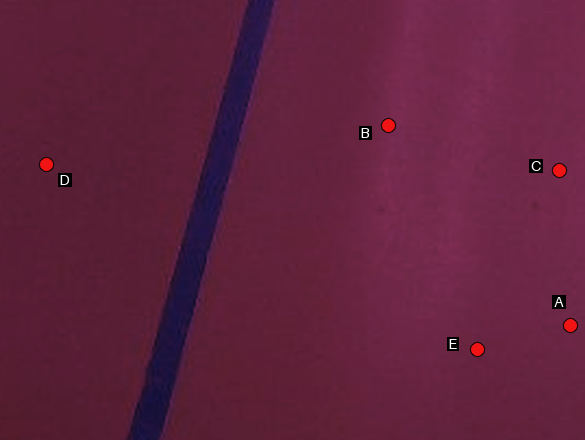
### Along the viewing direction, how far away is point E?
Looks like 36.0 cm.

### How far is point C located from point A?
Around 6.3 cm, point to point.

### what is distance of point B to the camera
It's roughly 38.8 cm from the lens.

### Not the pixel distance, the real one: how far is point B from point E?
Close to 9.3 cm.

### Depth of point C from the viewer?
Its depth is about 38.9 cm.

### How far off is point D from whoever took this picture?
It's 37.0 cm away.

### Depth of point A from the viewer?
The depth is 36.7 cm.

